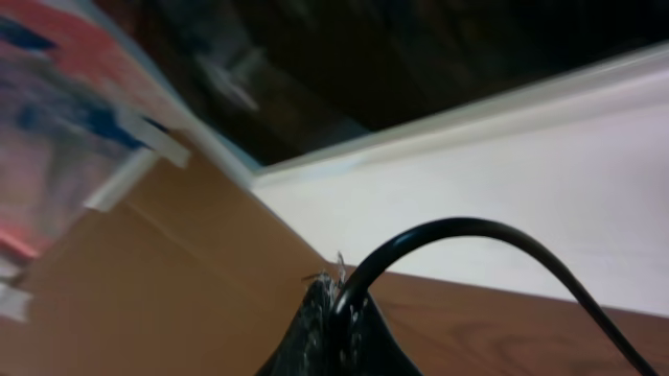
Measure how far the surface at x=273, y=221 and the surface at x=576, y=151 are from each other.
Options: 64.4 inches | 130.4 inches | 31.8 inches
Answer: 31.8 inches
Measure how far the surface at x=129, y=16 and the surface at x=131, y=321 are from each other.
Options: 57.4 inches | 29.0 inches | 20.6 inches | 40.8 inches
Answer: 29.0 inches
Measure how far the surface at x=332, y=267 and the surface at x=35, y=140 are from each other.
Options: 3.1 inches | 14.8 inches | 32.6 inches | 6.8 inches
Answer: 32.6 inches
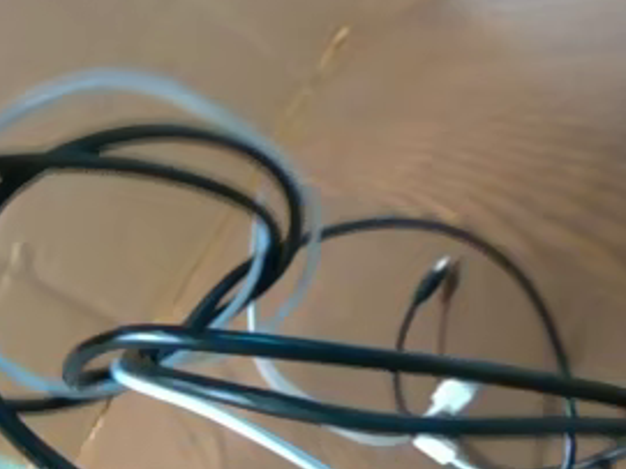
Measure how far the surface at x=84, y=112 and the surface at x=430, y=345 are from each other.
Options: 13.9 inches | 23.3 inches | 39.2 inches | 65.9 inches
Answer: 23.3 inches
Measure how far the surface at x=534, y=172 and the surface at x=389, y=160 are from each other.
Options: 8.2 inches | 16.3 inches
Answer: 8.2 inches
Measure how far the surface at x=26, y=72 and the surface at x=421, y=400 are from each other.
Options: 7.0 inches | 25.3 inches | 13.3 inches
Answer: 25.3 inches
